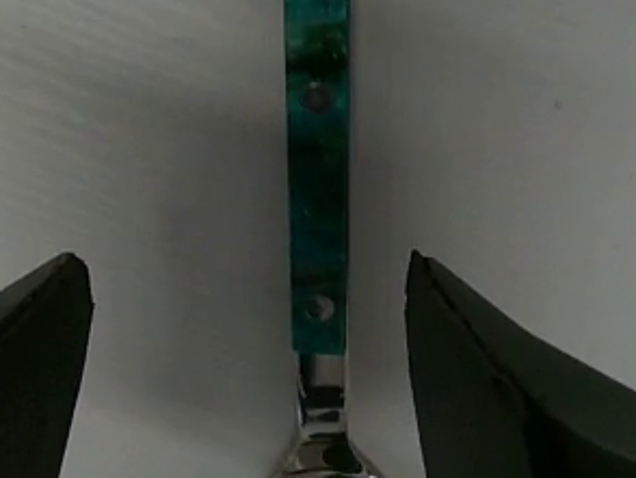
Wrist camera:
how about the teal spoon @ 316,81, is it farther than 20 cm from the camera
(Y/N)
N
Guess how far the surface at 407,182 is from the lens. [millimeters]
182 mm
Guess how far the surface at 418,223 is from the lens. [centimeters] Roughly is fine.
19 cm
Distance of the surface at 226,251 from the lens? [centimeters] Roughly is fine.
19 cm
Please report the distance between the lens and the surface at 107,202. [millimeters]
186 mm
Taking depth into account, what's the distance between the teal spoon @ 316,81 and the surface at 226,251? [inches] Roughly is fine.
2 in
